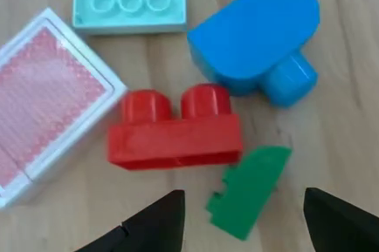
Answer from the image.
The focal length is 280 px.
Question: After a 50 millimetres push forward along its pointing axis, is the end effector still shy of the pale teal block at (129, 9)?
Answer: yes

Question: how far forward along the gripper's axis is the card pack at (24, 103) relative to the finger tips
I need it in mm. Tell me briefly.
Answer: Roughly 50 millimetres ahead of the tips.

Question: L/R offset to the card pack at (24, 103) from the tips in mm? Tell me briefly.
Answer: Should be 112 millimetres to the left.

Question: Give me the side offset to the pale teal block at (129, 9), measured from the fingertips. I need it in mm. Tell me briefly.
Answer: Around 60 millimetres to the left.

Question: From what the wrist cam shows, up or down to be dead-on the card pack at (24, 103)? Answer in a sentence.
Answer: Go up to aim at the card pack at (24, 103).

